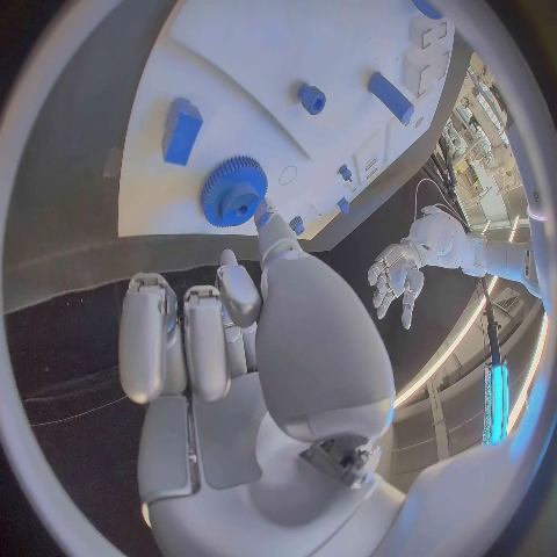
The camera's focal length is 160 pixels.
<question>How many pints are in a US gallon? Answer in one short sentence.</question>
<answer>There are eight pints in a US gallon.</answer>
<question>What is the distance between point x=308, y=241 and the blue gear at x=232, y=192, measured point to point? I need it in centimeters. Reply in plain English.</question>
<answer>approx 33.2 centimeters</answer>
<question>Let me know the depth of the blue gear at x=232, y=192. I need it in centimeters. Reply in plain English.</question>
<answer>Somewhere near 11.0 centimeters.</answer>
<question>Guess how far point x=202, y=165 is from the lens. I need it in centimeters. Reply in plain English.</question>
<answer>The depth is 9.4 centimeters.</answer>
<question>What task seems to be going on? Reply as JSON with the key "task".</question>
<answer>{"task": "handling parts on a board with a robot hand"}</answer>
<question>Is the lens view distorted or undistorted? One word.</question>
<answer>Distorted</answer>
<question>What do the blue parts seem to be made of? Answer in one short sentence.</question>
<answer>They seem to be made of plastic.</answer>
